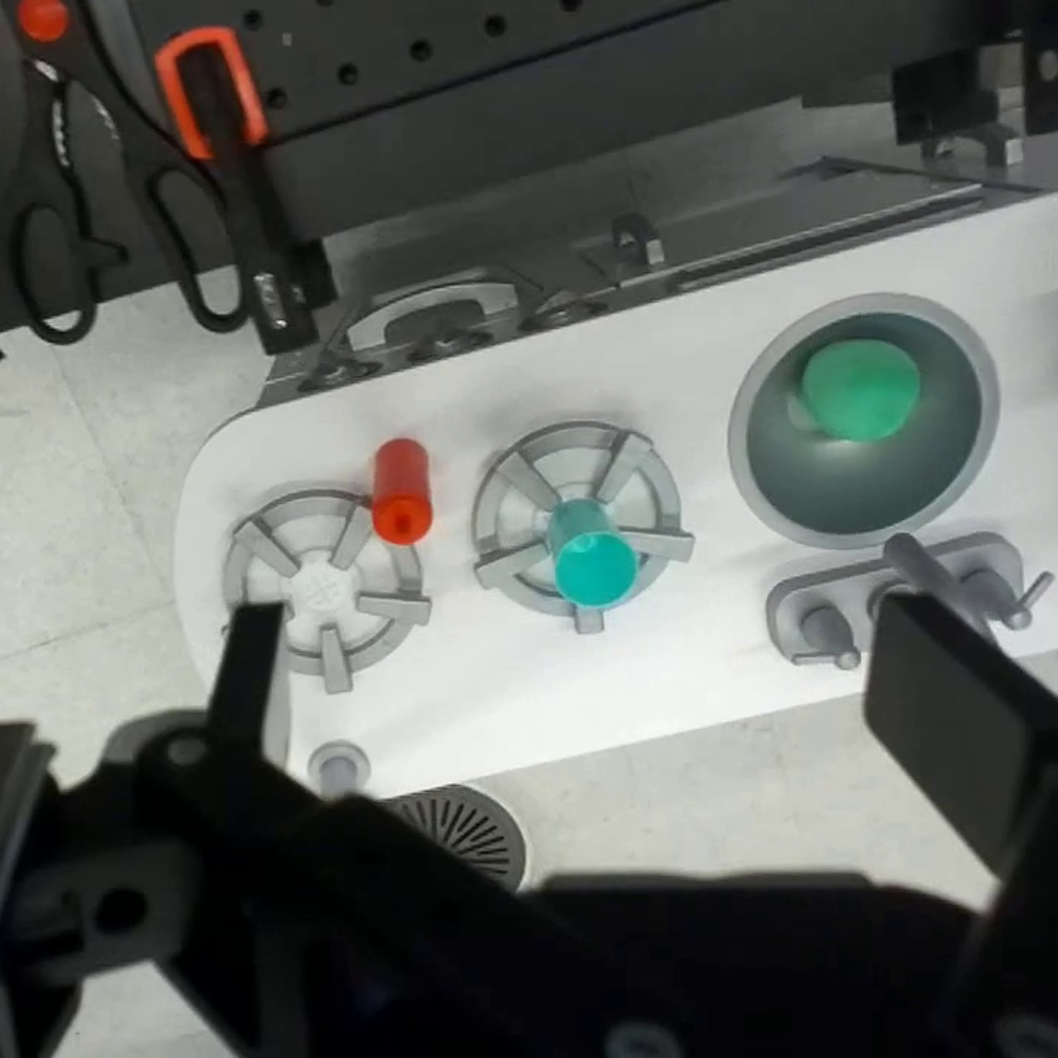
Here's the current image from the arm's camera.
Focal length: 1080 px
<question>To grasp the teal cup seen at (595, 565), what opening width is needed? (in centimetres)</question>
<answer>4.6 centimetres</answer>
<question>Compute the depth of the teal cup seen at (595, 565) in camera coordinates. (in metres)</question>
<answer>0.647 metres</answer>
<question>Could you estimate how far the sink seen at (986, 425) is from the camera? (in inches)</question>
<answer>27.4 inches</answer>
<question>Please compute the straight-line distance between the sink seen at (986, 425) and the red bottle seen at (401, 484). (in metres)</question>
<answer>0.383 metres</answer>
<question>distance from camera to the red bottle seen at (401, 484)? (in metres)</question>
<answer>0.646 metres</answer>
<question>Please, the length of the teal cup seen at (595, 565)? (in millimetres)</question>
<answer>75 millimetres</answer>
